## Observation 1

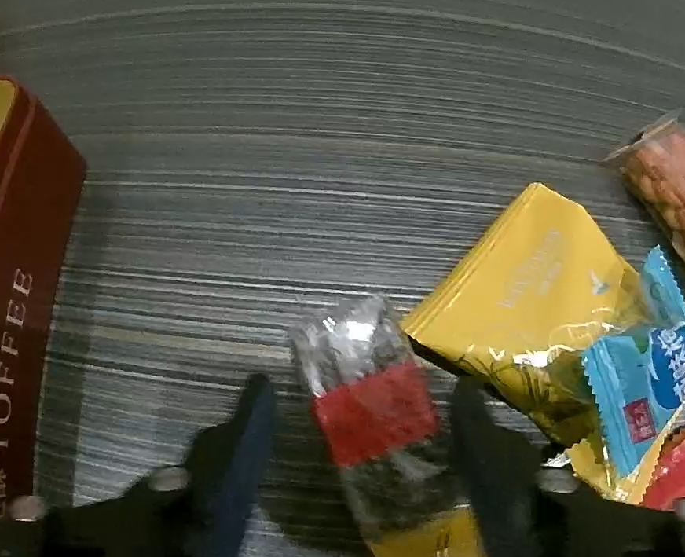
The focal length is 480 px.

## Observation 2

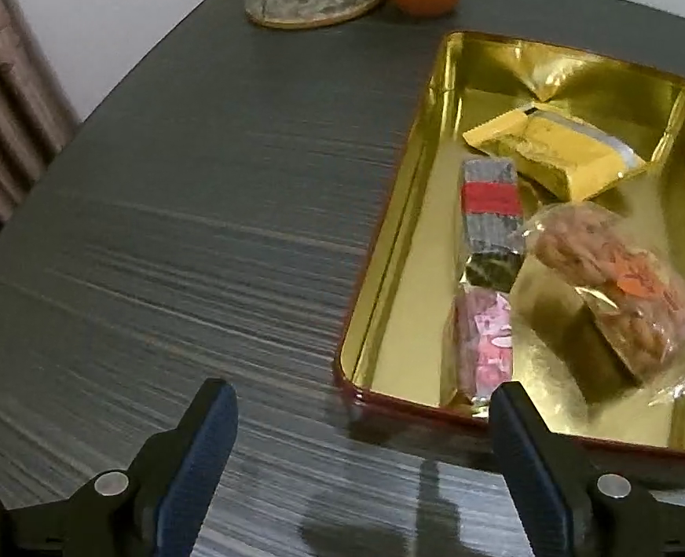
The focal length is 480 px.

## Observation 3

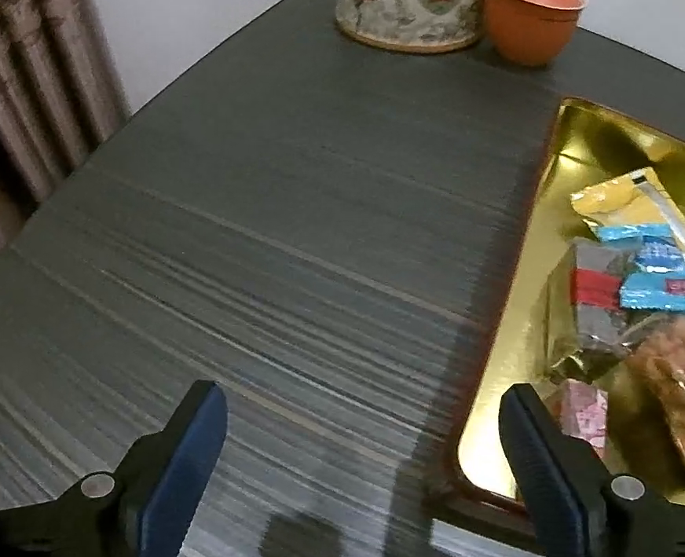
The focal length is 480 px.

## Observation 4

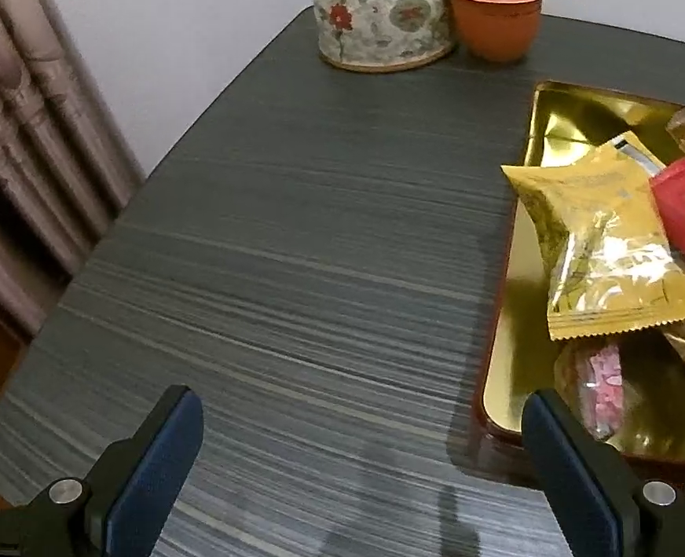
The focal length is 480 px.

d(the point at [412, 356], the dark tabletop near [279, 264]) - 9.9 centimetres
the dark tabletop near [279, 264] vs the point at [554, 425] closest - the point at [554, 425]
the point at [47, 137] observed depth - 74.2 centimetres
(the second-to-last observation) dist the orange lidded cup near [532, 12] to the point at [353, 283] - 24.9 centimetres
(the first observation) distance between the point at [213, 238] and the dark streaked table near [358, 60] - 9.6 centimetres
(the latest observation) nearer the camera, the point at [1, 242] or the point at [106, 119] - the point at [1, 242]
